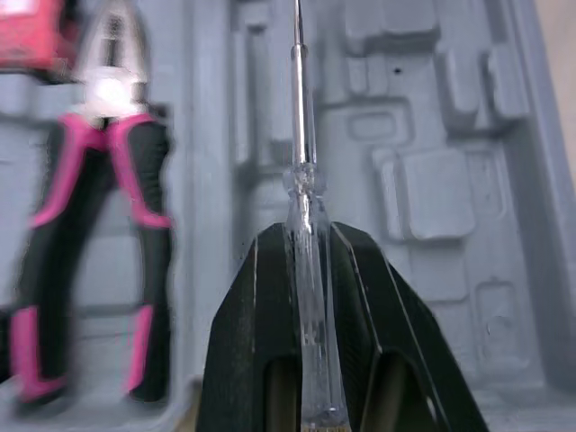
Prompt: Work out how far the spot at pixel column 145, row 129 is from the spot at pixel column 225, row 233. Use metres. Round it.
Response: 0.05

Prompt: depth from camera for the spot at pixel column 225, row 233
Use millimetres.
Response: 124

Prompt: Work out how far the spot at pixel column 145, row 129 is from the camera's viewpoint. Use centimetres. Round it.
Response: 13

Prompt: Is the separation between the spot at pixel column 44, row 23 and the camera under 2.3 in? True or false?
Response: false

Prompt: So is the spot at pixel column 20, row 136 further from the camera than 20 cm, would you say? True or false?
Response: false

